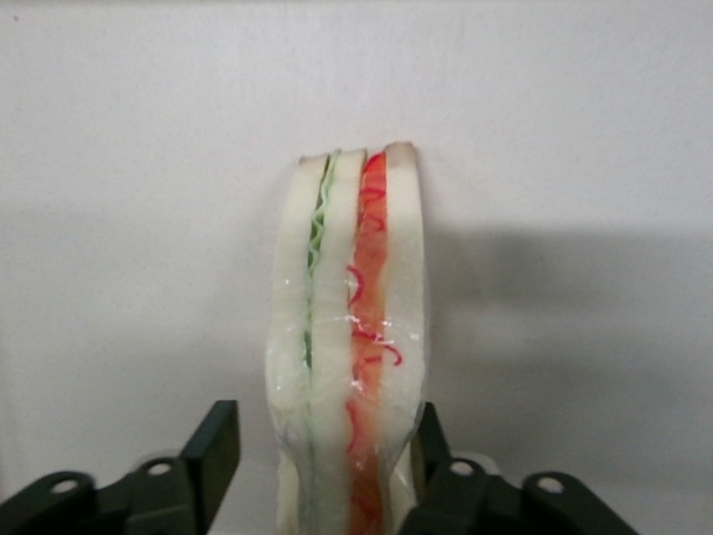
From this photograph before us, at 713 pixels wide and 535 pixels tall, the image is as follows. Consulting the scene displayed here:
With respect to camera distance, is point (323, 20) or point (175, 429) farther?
point (175, 429)

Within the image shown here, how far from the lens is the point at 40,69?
0.198m

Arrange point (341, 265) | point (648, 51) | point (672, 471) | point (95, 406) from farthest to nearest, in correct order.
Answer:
point (95, 406) → point (672, 471) → point (648, 51) → point (341, 265)

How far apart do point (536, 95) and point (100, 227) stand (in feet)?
0.621

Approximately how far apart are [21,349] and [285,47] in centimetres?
19.0

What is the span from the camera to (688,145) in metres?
0.175

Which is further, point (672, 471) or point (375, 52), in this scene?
point (672, 471)

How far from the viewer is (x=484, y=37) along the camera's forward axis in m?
0.175

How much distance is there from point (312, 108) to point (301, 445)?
125 millimetres

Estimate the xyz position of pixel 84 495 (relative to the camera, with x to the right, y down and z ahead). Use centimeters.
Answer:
(-6.0, 5.0, 10.5)

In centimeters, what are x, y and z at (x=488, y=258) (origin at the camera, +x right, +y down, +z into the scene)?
(5.4, -0.4, 19.5)

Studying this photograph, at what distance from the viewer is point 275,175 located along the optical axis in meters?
0.197

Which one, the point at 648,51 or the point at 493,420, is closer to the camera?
the point at 648,51

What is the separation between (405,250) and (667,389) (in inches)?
5.53

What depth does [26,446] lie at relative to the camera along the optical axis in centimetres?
24.7

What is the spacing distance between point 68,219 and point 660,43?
24.7cm

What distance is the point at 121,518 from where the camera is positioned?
10.1 centimetres

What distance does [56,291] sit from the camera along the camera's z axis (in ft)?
0.733

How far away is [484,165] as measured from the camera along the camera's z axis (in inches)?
7.32

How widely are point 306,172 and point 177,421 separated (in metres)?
0.140

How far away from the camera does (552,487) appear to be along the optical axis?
0.336ft

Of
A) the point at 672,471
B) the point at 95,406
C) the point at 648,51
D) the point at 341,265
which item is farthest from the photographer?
the point at 95,406

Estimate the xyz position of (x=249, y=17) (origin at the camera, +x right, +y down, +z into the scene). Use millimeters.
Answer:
(-41, -96, 184)
